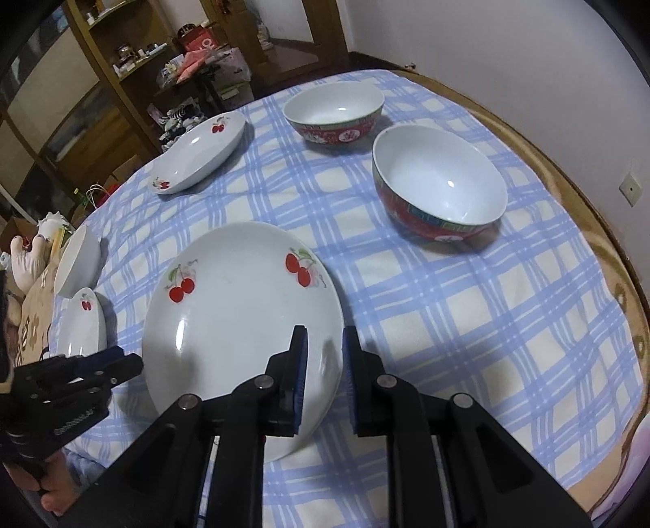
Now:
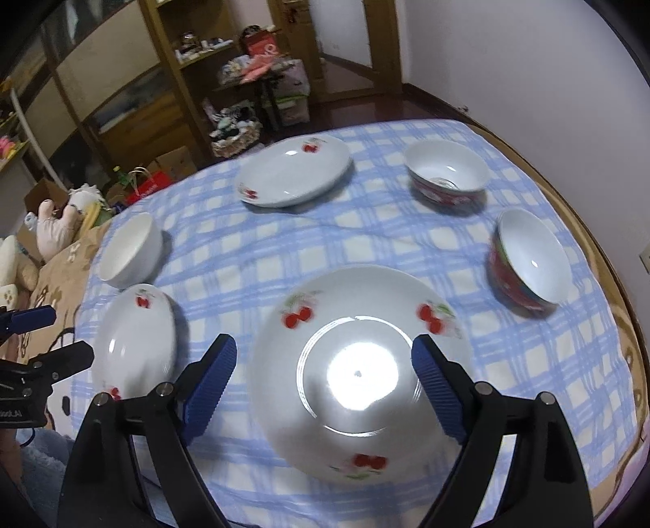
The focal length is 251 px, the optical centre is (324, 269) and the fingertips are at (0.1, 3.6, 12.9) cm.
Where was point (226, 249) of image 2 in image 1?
[139, 240]
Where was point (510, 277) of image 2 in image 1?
[393, 201]
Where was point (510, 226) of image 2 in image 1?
[407, 147]
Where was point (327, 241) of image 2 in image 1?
[212, 210]
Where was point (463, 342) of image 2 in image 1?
[329, 291]
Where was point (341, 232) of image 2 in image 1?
[223, 198]
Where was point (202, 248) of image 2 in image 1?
[124, 245]
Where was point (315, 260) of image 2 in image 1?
[200, 231]
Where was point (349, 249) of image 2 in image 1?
[229, 212]
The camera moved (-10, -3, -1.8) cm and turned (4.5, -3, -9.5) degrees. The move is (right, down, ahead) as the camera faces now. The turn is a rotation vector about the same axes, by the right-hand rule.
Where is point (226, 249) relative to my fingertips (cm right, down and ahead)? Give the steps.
Same point in image 1: (139, 240)
Lens distortion: too large to triangulate
Depth by eye ≈ 29.9 cm
Right of the camera ≈ -12.4 cm
Down from the camera ≈ -2.6 cm
From the fingertips = (right, down, depth) - fingertips = (-12.4, -2.6, 29.9) - (0.1, 3.6, 12.9) = (-12.5, -6.2, 17.0) cm
Is that point where the fingertips would close? no
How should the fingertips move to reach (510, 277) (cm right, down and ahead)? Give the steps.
Same point in image 1: (393, 201)
Lens distortion: too large to triangulate
Depth by eye ≈ 17.0 cm
Right of the camera ≈ 15.7 cm
Down from the camera ≈ 0.7 cm
From the fingertips = (right, down, depth) - fingertips = (15.7, 0.7, 17.0) - (0.1, 3.6, 12.9) = (15.6, -2.9, 4.1) cm
Is that point where the fingertips would close? no
